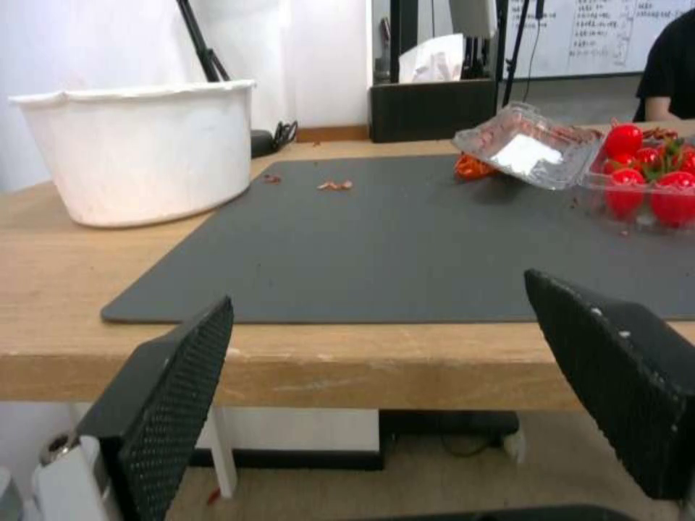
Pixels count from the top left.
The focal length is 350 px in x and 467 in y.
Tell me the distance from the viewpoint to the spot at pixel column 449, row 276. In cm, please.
21.7
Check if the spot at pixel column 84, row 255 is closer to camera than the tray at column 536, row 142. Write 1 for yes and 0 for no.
1
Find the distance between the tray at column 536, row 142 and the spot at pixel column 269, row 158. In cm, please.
40.2
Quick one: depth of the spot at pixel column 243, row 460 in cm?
112.2
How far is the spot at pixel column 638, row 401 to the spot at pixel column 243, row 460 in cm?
120.4
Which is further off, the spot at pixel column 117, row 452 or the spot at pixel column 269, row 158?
spot at pixel column 269, row 158
